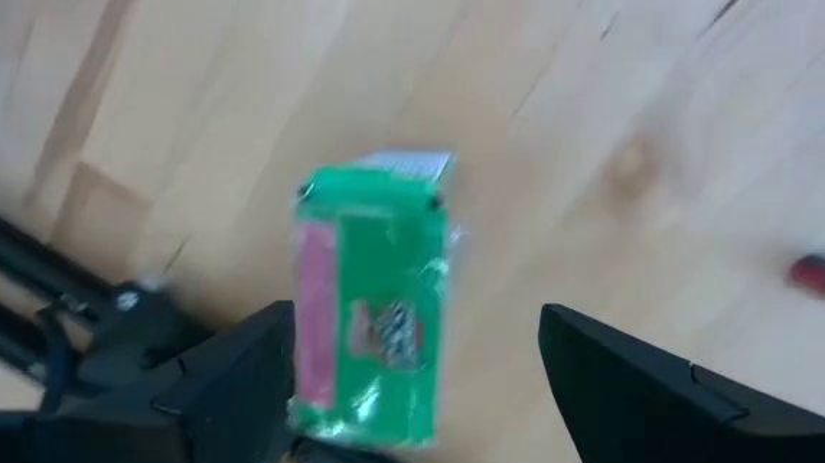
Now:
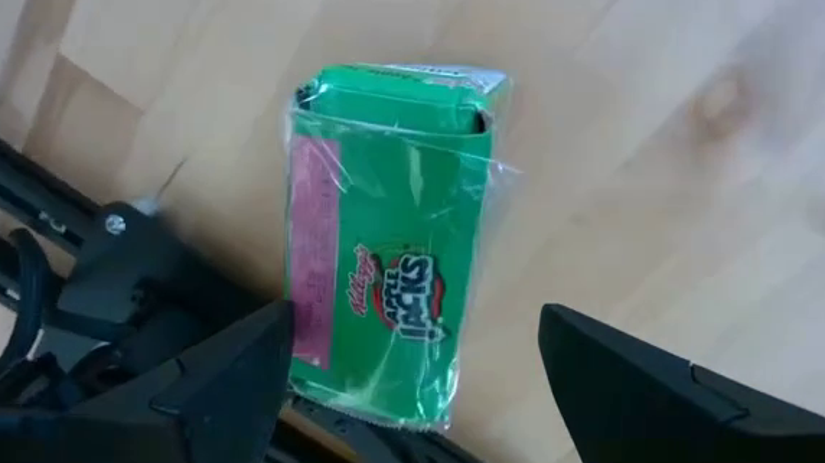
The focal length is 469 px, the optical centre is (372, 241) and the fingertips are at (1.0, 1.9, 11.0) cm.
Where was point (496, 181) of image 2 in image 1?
[452, 243]
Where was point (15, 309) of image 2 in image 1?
[39, 385]
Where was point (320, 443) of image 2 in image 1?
out of view
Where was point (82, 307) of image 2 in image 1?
[99, 377]
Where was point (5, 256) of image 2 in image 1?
[30, 336]
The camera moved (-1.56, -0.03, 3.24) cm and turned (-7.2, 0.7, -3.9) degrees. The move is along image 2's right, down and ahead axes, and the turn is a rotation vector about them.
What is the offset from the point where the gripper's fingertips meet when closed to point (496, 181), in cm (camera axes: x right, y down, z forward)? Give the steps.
In image 1: (452, 243)
Lens distortion: small
Without the rotation = (452, 243) rotated by (7.2, -0.7, 3.9) degrees = (448, 189)
Disparity in x = 448 - 496 = -48 px
Pixels from centre = 448 - 372 = 76 px
Depth = (focal length · move right - pixels from centre · move ahead) / disparity = (469 · (-1.56) - 76 · 3.24) / (-48) = (-731.64 - 246.24) / (-48) = -977.88 / (-48) = 20.4 cm
Right of the camera = (x - centre x) · depth / focal length = (496 - 372) · 20.4 / 469 = 5.4 cm
Down from the camera = (y - centre y) · depth / focal length = (181 - 241) · 20.4 / 469 = -2.6 cm
Offset = (right, down, depth) - fingertips = (5.4, -2.6, 20.4) - (1.0, 1.9, 11.0) = (4.4, -4.5, 9.4) cm
Between the fingers? no
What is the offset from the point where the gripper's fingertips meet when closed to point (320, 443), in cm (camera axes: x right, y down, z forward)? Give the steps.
In image 1: out of view, so can't triangulate
Depth by eye ≈ 26.3 cm
Right of the camera = (x - centre x) · depth / focal length = (320 - 372) · 26.3 / 469 = -2.9 cm
Down from the camera = (y - centre y) · depth / focal length = (443 - 241) · 26.3 / 469 = 11.3 cm
Offset = (right, down, depth) - fingertips = (-2.9, 11.3, 26.3) - (1.0, 1.9, 11.0) = (-3.9, 9.4, 15.3) cm
Between the fingers? no
